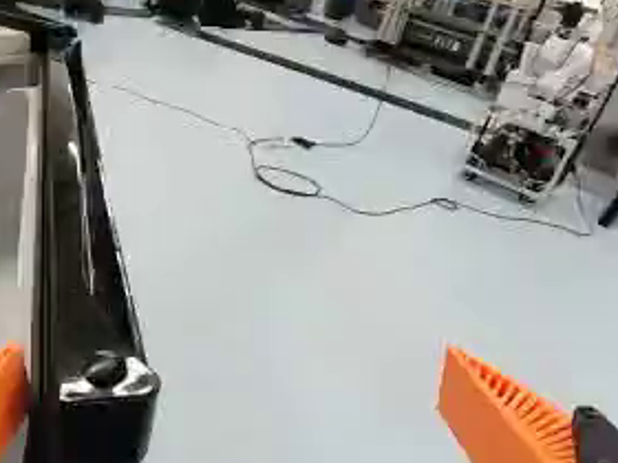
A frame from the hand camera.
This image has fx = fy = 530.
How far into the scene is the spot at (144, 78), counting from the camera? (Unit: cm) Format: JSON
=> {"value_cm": 332}
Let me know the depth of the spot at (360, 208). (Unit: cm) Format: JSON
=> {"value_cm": 246}
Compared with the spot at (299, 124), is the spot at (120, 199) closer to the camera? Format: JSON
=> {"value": true}
